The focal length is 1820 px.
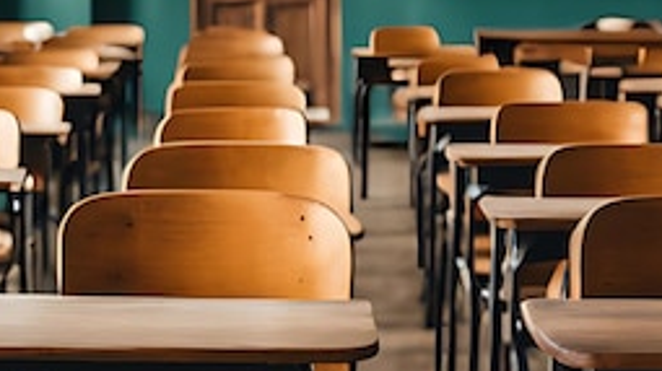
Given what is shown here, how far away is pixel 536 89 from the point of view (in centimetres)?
601

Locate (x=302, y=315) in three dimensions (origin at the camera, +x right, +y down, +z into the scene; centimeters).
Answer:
(-4, 16, 229)

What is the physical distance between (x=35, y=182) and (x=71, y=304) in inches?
117

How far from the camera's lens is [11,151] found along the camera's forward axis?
4457mm

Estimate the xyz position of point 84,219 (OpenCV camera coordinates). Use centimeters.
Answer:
(-36, 5, 267)

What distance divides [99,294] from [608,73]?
224 inches

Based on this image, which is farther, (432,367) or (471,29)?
(471,29)

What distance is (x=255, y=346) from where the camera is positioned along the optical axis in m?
2.09

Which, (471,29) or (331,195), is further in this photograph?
(471,29)

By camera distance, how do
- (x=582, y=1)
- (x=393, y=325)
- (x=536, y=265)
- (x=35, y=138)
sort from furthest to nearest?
(x=582, y=1)
(x=393, y=325)
(x=35, y=138)
(x=536, y=265)

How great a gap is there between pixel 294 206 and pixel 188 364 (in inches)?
25.5

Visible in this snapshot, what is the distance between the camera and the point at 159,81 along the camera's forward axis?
564 inches

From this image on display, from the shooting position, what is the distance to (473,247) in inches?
184

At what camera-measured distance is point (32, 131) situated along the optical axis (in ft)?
16.4

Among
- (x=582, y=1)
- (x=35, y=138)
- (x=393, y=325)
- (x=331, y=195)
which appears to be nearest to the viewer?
(x=331, y=195)

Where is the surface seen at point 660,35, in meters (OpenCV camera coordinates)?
(1.79, -0.82, 10.14)

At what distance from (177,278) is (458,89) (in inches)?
134

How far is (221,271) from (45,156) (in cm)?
266

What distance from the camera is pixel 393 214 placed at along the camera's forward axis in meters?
8.91

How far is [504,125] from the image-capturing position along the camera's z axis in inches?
196

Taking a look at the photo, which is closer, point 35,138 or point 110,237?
point 110,237

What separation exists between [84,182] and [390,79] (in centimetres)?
316

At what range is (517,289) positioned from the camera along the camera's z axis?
3679 millimetres
